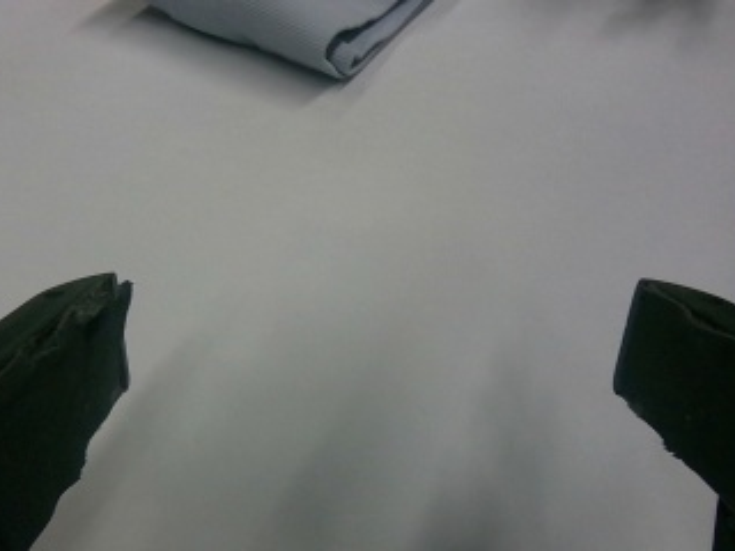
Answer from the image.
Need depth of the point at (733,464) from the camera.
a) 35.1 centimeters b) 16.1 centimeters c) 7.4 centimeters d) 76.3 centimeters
c) 7.4 centimeters
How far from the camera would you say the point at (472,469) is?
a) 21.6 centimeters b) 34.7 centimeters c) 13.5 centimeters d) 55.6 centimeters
c) 13.5 centimeters
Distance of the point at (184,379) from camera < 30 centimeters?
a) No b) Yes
b) Yes
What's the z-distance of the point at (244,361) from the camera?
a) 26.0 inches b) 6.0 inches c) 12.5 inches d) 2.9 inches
b) 6.0 inches
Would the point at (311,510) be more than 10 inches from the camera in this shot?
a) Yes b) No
b) No
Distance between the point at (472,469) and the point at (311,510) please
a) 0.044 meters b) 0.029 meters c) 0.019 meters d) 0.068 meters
a) 0.044 meters
